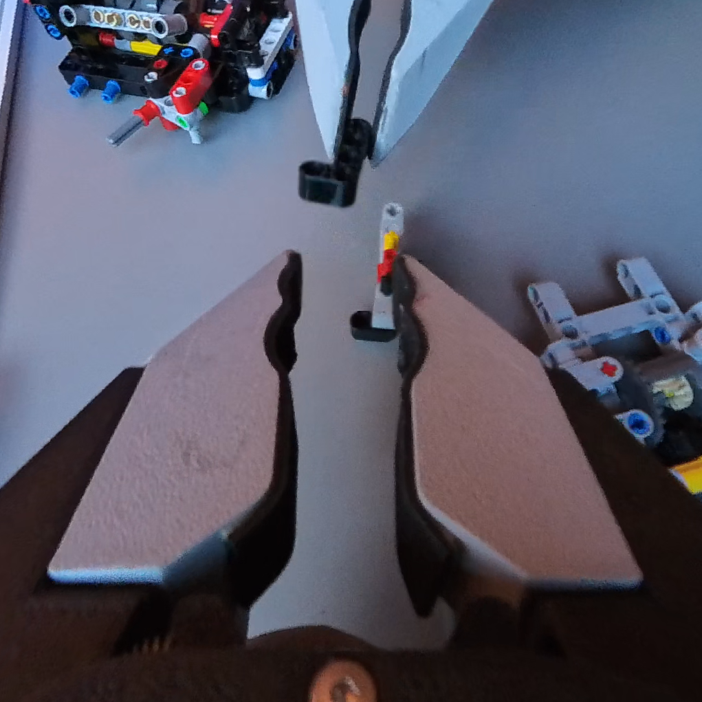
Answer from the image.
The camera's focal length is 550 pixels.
[INFO] the surface at 386,175 or the surface at 99,520 in front: The surface at 99,520
[INFO] dist the surface at 106,538 to the surface at 386,175: 179 mm
[INFO] depth to the surface at 15,35: 252 mm
[INFO] closer: the surface at 589,422 or the surface at 219,273: The surface at 589,422
[INFO] direct distance the surface at 99,520–the surface at 219,273: 139 mm
[INFO] viewer distance to the surface at 106,538: 69 mm
